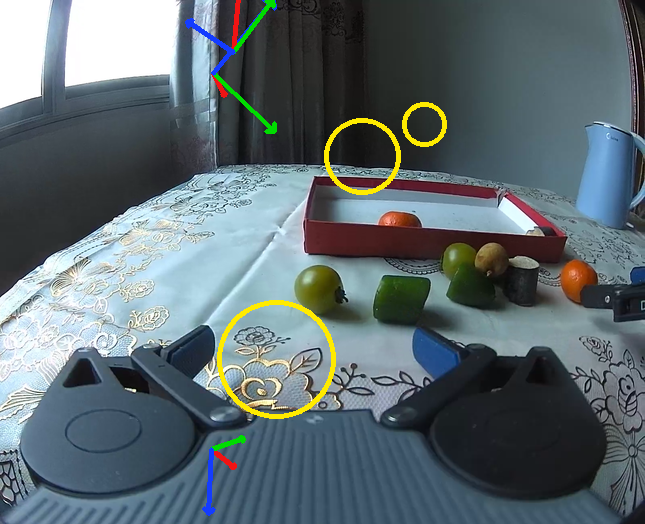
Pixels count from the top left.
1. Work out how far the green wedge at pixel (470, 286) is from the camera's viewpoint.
0.205 meters
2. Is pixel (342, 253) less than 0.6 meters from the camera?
Yes
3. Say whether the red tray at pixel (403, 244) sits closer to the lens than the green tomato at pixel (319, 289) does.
No
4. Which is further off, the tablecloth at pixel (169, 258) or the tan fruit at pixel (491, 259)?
The tablecloth
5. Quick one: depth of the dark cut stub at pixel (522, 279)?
0.204 meters
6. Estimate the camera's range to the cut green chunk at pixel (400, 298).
0.189 meters
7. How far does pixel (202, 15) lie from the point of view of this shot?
0.590 meters
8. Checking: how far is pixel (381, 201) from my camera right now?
0.435 meters
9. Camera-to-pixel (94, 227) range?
0.664 meters
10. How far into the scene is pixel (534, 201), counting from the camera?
0.513 meters
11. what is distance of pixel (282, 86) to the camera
0.844 meters
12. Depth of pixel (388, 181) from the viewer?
0.432 meters
